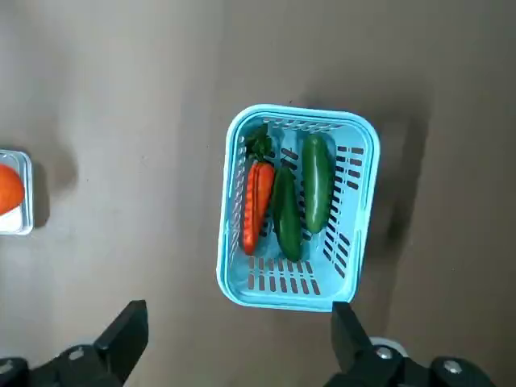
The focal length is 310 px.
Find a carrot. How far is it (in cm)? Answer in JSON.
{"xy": [260, 179], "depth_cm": 51.6}
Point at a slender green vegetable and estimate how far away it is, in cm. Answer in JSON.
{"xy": [318, 165], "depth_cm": 51.8}
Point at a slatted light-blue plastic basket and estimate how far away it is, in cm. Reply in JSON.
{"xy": [264, 280], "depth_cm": 48.6}
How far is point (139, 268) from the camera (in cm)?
58.6
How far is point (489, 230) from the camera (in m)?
0.584
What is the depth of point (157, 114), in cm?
53.5
